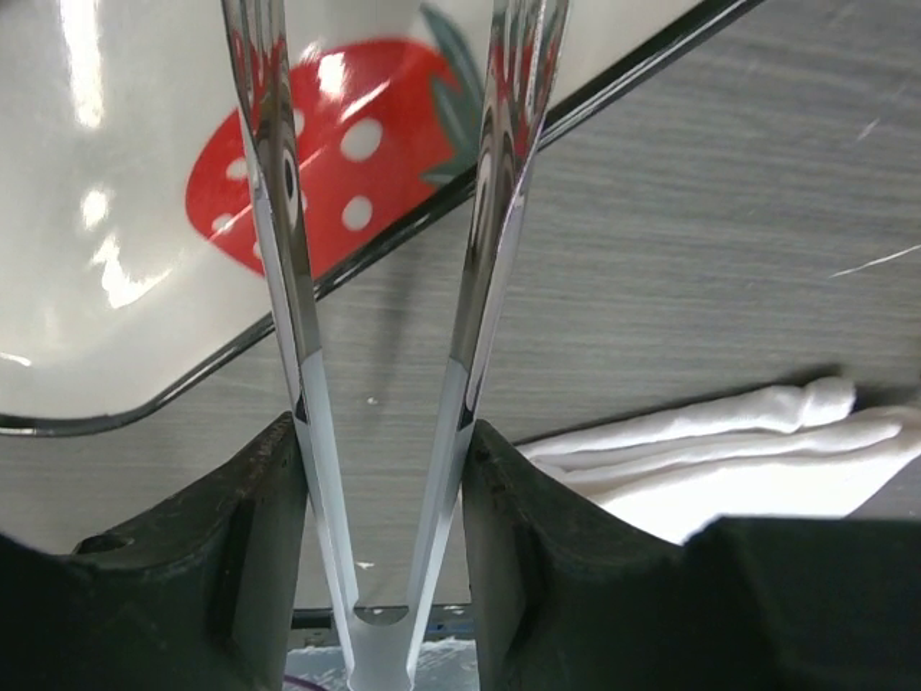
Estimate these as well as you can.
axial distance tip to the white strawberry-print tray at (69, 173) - 1 in
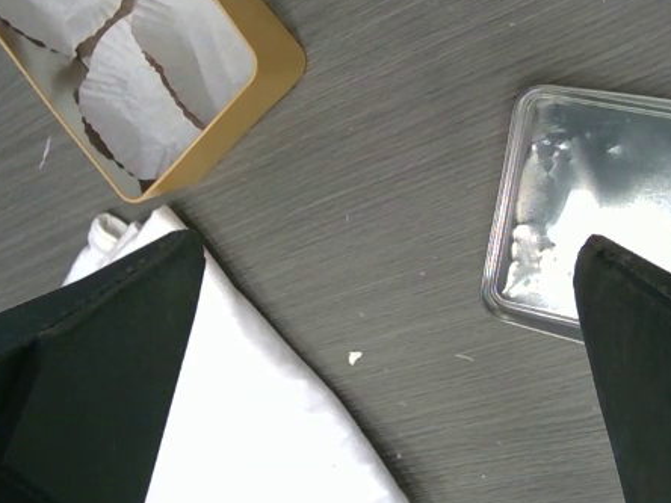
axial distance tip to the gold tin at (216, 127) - 6 in
